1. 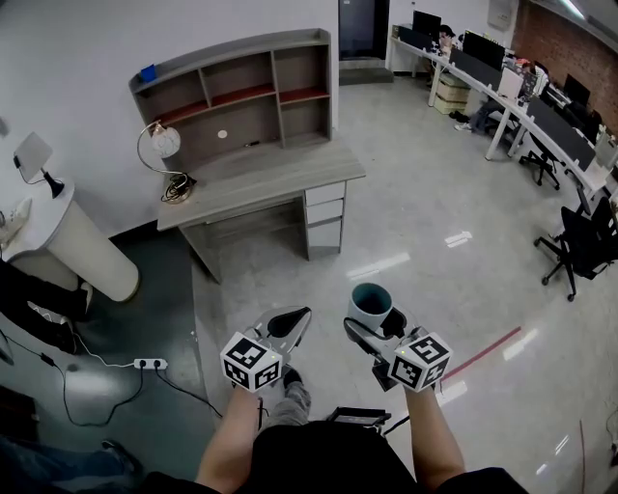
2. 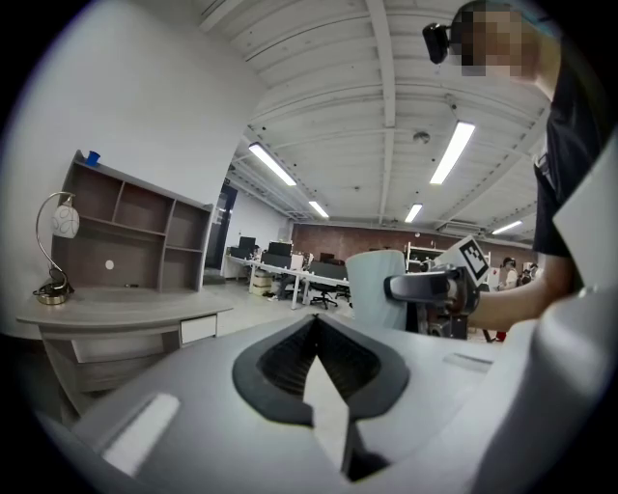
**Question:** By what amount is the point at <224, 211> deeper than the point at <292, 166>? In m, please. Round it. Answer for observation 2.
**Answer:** 0.9m

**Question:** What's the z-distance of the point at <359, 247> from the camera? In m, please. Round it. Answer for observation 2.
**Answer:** 4.9m

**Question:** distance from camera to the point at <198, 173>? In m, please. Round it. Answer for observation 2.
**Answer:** 0.8m

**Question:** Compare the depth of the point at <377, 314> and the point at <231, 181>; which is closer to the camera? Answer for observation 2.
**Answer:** the point at <377, 314>

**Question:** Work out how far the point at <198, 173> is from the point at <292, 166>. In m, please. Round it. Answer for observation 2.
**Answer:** 2.4m

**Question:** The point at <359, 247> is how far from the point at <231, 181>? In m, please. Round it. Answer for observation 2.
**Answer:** 4.3m

